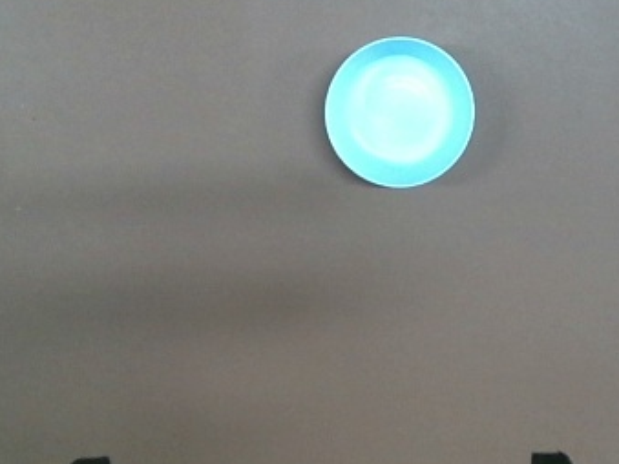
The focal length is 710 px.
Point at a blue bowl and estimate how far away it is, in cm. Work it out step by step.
Pixel: (398, 105)
Edges: (399, 37), (399, 187)
Size in the image = 187 − 37 = 150 px
True size ≈ 12.2 cm
Distance = focal length × true size / size in the image = 710 × 12.2 / 150 = 57.7 cm
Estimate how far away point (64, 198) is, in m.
0.630
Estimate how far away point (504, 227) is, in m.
0.621
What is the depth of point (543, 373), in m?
0.643
